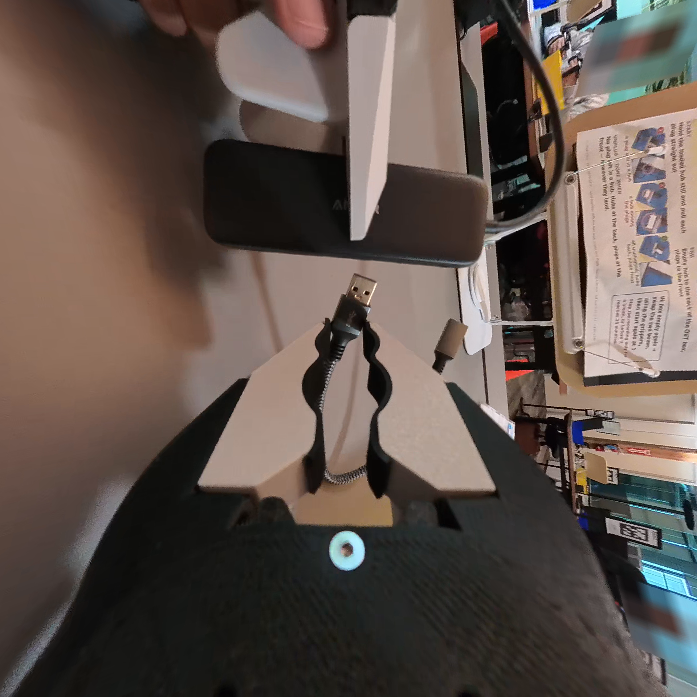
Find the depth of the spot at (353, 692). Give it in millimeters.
about 37 millimeters

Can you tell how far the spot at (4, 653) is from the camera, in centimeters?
about 9.4 centimeters

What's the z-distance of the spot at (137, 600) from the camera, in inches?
about 1.7 inches

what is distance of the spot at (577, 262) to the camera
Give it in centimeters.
about 33.8 centimeters

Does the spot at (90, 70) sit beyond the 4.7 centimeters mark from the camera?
yep

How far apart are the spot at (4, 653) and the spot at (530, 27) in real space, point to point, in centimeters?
about 225.4 centimeters

